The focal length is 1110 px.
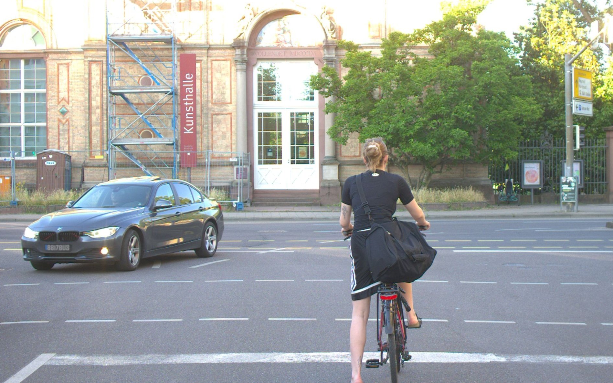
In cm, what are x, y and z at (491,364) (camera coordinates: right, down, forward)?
(148, 137, 885)

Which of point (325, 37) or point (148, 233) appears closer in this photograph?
point (148, 233)

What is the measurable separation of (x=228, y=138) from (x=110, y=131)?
479cm

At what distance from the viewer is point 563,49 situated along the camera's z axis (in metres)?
47.8

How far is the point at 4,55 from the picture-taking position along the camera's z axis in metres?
45.9

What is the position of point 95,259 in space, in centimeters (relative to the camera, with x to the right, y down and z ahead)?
(-326, 105, 1713)

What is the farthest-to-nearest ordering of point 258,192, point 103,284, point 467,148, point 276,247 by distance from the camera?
point 258,192 → point 467,148 → point 276,247 → point 103,284

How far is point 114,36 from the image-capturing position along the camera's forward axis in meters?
44.7

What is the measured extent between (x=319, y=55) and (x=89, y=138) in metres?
10.1

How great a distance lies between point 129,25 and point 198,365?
3727 cm

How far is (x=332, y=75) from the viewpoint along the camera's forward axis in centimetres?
4476

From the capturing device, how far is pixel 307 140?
45.2 meters

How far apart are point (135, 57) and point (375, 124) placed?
10063 millimetres

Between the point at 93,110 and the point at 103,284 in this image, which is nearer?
the point at 103,284

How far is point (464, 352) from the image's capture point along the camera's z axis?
31.1ft

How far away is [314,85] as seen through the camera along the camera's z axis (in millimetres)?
45140

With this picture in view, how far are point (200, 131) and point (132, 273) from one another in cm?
2466

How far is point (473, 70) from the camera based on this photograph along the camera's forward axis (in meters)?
42.3

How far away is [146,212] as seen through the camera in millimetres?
17782

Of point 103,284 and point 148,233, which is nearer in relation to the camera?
point 103,284

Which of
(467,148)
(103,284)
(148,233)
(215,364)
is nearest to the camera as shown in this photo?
(215,364)

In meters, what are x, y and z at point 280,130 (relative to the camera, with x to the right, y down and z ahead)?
(-1.07, -2.48, 45.14)

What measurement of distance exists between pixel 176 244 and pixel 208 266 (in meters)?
0.72
